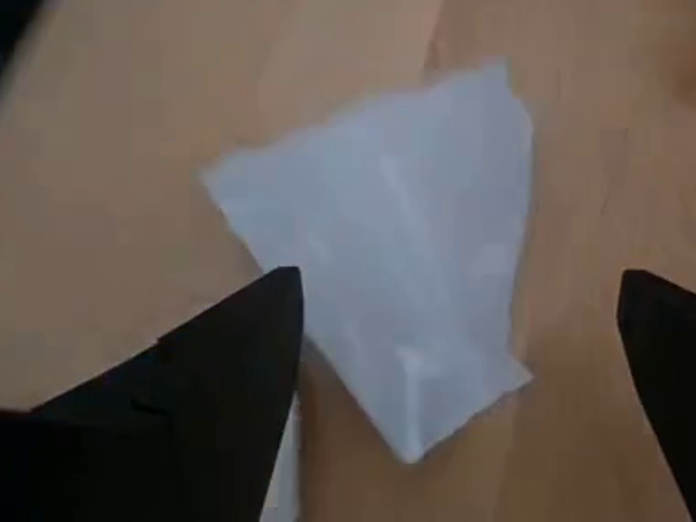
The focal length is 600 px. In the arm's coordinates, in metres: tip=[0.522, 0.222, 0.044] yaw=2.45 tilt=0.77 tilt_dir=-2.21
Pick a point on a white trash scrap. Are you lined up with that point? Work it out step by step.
White trash scrap: at (395, 247)
Going straight down, the gripper lands at: (450, 332)
Offset right in the image: about -0.014 m
Offset up in the image: about 0.021 m
Image right, in the arm's axes = (cos(yaw), sin(yaw)) = (cos(2.45), sin(2.45)) = (-0.770, 0.638)
Image up, in the arm's axes = (-sin(yaw), cos(yaw)) = (-0.638, -0.770)
Move = offset right * image right + offset up * image up = -0.014 * (-0.770, 0.638) + 0.021 * (-0.638, -0.770) = (-0.003, -0.025) m
Goal = tip + move = (0.522, 0.222) + (-0.003, -0.025) = (0.519, 0.197) m
Length of the move = sqrt((-0.003)^2 + (-0.025)^2) = 0.025 m
Lined up (within 0.02 m)? 0.025 >= 0.02, so no
